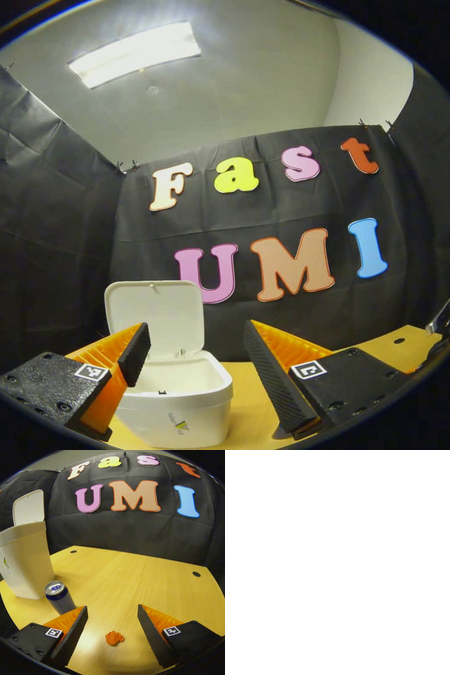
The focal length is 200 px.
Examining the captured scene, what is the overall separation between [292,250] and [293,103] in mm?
1949

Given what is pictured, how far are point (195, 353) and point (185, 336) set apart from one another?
0.164ft

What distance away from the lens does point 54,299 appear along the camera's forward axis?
0.480 metres

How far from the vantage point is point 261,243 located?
0.829m

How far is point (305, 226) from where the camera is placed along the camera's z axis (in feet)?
2.627

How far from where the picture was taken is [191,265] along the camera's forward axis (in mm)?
881

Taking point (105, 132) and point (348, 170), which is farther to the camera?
point (105, 132)

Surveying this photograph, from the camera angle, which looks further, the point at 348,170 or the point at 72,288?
the point at 348,170

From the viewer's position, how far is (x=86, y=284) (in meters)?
0.694

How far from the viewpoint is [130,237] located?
0.998 metres

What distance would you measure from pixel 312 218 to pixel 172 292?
0.689 m

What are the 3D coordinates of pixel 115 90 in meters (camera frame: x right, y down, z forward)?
(-1.090, -1.651, 1.397)

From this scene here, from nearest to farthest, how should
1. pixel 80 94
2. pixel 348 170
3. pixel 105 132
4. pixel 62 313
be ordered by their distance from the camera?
pixel 62 313 < pixel 348 170 < pixel 80 94 < pixel 105 132

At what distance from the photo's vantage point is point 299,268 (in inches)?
29.87

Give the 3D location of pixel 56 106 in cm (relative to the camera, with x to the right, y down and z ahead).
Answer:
(-189.7, -164.8, 125.2)

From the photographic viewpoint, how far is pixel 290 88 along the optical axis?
1.523 metres

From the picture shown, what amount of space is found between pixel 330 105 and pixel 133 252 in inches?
97.14

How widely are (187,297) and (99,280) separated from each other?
0.736m

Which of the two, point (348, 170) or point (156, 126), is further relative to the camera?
point (156, 126)

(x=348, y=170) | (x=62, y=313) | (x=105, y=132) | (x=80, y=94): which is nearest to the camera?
(x=62, y=313)

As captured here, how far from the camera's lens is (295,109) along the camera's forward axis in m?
1.793

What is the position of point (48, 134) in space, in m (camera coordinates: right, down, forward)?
(-0.713, -0.443, 0.489)

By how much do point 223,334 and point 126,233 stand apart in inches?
31.26
